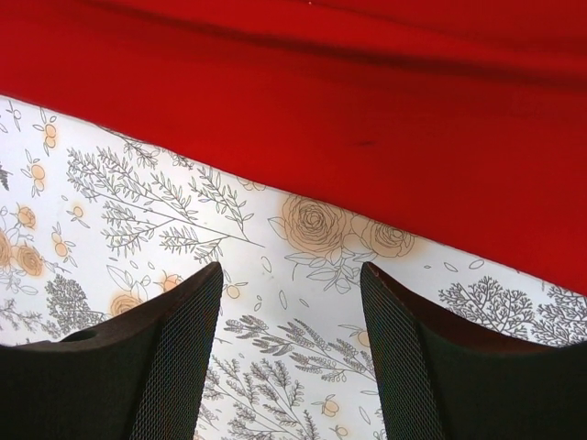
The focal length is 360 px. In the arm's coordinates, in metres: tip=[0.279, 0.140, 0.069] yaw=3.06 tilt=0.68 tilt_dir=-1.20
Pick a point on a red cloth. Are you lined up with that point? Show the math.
Red cloth: pixel (431, 118)
Spot straight below the gripper: (326, 232)
Gap right in the image ≈ 0.050 m
Gap up in the image ≈ 0.060 m
Image right, in the arm's axes = (cos(yaw), sin(yaw)) = (cos(3.06), sin(3.06)) = (-0.997, 0.082)
Image up, in the arm's axes = (-sin(yaw), cos(yaw)) = (-0.082, -0.997)
Move = gap right × image right + gap up × image up = 0.050 × (-0.997, 0.082) + 0.060 × (-0.082, -0.997) = (-0.055, -0.056) m
Goal = tip + move = (0.279, 0.140) + (-0.055, -0.056) = (0.224, 0.084) m
Length of the move = √((-0.055)² + (-0.056)²) = 0.078 m
Lined up (within 0.02 m)? 0.078 ≥ 0.02, so no
